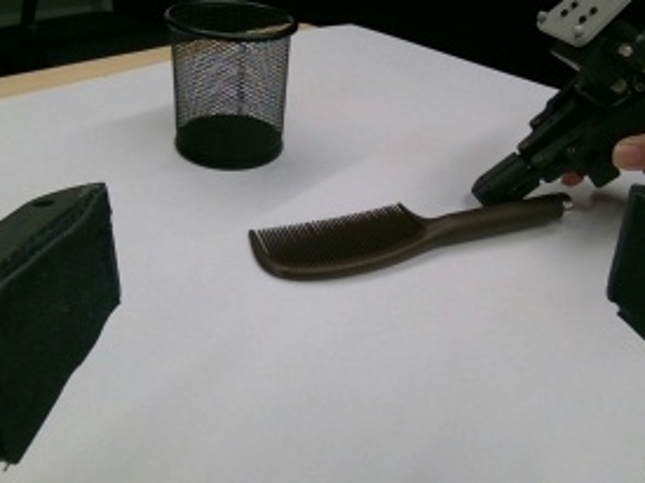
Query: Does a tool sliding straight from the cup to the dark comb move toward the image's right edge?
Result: yes
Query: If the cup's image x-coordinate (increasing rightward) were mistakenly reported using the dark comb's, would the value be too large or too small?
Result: too large
